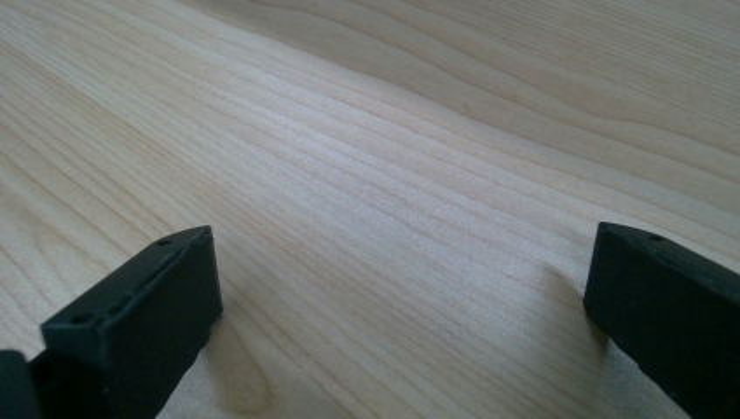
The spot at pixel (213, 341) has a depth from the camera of 9.3 cm.
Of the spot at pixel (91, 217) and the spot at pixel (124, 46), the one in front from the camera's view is the spot at pixel (91, 217).
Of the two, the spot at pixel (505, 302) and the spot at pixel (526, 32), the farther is the spot at pixel (526, 32).
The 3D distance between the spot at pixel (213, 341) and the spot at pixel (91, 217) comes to 5.4 cm.
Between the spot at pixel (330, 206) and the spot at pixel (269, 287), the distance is 2.8 cm.
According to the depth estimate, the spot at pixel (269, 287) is 10.0 cm from the camera.
